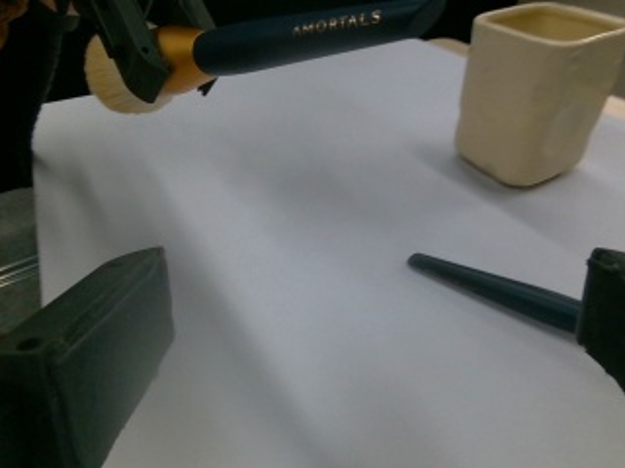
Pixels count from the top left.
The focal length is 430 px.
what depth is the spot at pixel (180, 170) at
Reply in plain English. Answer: Looking through the camera, the spot at pixel (180, 170) is about 0.361 metres away.
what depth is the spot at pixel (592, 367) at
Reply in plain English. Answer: Looking through the camera, the spot at pixel (592, 367) is about 0.201 metres away.
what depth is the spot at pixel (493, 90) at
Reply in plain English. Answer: Looking through the camera, the spot at pixel (493, 90) is about 0.289 metres away.
